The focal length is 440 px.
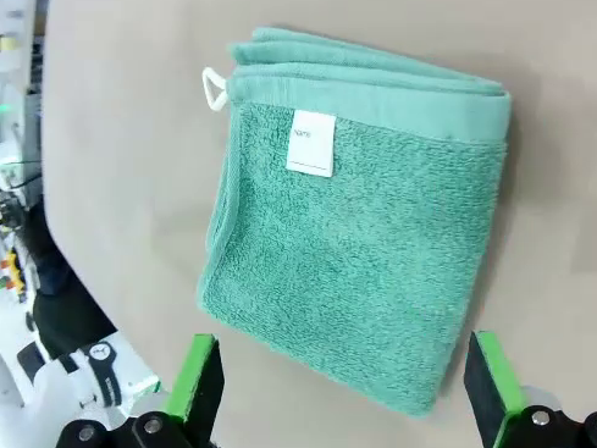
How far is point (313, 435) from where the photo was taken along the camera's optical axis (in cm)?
31.6

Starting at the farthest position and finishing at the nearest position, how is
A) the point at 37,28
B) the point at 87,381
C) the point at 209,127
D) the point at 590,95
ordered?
1. the point at 37,28
2. the point at 87,381
3. the point at 209,127
4. the point at 590,95

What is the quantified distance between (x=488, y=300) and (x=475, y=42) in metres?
0.12

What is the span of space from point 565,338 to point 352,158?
0.13m

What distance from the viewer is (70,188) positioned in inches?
22.90

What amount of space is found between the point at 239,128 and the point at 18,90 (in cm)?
154.2

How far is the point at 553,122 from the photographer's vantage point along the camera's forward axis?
6.32 inches

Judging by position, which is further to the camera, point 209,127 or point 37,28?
point 37,28

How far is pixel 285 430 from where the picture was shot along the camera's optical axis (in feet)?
1.12

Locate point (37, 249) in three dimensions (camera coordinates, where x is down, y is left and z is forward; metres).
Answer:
(0.099, 1.022, 1.520)

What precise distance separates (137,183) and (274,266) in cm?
22.6

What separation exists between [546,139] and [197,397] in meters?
0.16

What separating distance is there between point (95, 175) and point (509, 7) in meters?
0.48

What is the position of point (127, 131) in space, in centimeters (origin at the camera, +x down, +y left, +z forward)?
(-9.2, 17.2, 41.6)

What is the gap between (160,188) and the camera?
0.39m

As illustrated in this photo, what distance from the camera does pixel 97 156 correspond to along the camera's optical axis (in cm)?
48.5

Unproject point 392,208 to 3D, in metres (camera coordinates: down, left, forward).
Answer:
(-0.007, -0.042, 0.196)

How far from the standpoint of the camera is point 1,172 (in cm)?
141.6

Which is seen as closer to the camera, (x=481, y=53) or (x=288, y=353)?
(x=481, y=53)

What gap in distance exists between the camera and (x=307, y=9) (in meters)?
0.23

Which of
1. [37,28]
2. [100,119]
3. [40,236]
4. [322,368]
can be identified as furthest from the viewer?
[40,236]

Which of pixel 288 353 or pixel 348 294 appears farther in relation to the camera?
pixel 288 353

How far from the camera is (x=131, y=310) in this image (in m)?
0.51
